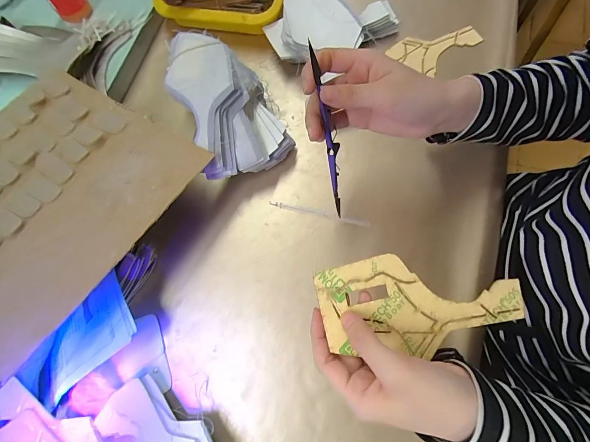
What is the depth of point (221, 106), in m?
0.353
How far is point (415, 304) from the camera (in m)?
0.258
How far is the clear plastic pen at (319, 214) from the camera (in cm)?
39.4
